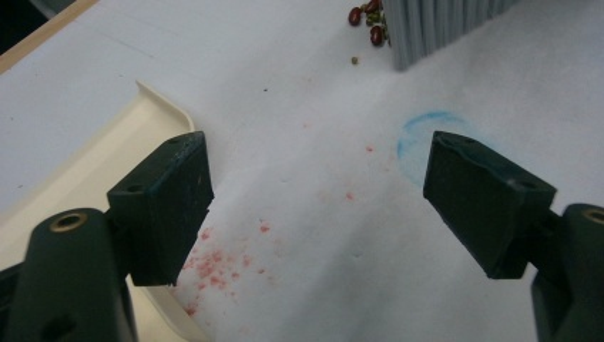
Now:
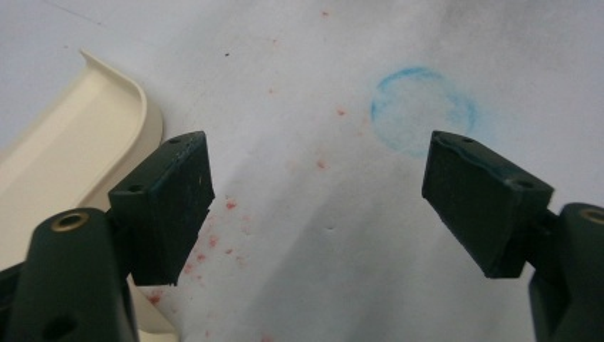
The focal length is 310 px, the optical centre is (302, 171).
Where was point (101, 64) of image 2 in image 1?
[155, 94]
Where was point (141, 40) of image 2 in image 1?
[188, 73]
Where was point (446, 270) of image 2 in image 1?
[466, 302]
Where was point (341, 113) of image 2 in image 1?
[369, 149]
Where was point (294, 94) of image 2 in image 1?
[326, 130]
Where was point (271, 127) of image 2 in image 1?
[304, 159]
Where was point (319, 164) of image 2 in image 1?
[348, 195]
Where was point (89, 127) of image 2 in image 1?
[138, 149]
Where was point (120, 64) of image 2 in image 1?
[168, 94]
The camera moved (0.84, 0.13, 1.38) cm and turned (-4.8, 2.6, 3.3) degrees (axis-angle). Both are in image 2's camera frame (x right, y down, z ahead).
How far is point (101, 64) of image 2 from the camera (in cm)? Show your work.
Match in image 1: (155, 94)
Lens distortion: small
Corrected for the turn = (155, 94) rotated by (4.8, -2.6, -3.3) degrees = (128, 73)
Disparity in x = 128 - 101 = 27 px
Pixels from centre = 128 - 302 = -174 px
Depth = (focal length * move right - pixels from centre * move ahead) / disparity = (310 * 0.84 - (-174) * 1.38) / 27 = (260.4 - (-240.12)) / 27 = 500.52 / 27 = 18.5 cm
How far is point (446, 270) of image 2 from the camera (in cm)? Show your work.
Match in image 1: (466, 302)
Lens distortion: small
Corrected for the turn = (466, 302) rotated by (4.8, -2.6, -3.3) degrees = (450, 261)
Disparity in y = 261 - 270 = -9 px, too small to triangulate
Depth ≈ 11.4 cm
